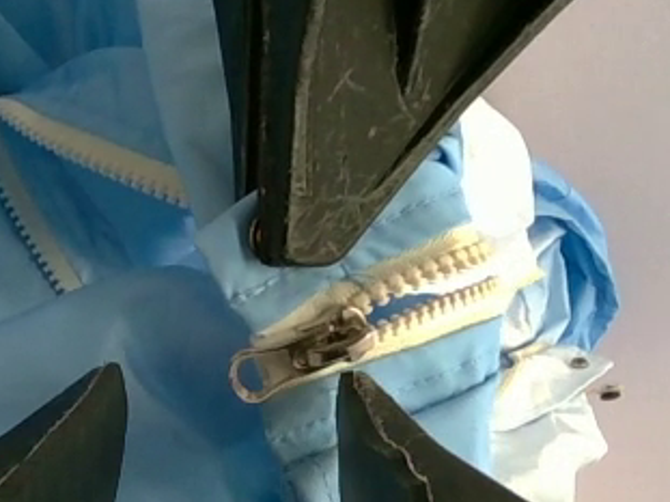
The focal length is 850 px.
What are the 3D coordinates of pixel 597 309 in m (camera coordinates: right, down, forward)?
(0.224, 0.051, 0.742)

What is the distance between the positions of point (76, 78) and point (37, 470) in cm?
18.1

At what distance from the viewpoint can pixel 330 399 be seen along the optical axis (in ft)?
0.505

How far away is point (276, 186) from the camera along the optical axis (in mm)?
139

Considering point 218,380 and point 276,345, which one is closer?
point 276,345

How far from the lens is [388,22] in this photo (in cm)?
14.4

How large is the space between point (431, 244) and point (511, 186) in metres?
0.217

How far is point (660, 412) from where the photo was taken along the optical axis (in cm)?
80.5

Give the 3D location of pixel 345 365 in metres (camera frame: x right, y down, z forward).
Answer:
(0.002, 0.021, 0.154)

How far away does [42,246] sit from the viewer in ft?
0.893

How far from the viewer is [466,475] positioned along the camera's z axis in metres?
0.098

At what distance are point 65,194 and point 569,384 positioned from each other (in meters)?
0.437

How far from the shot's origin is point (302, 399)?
0.494 feet

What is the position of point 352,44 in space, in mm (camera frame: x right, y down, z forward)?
(3, -34, 140)

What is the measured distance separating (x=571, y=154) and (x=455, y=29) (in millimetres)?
701

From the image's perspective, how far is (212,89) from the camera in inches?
6.95

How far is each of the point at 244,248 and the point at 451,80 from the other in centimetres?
4.7

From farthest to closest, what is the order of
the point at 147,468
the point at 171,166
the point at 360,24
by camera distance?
the point at 171,166, the point at 147,468, the point at 360,24

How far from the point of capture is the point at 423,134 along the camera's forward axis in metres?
0.149

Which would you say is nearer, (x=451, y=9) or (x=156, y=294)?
(x=451, y=9)

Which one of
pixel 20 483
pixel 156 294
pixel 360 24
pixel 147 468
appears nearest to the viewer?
pixel 20 483

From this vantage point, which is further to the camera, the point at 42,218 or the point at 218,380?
the point at 42,218
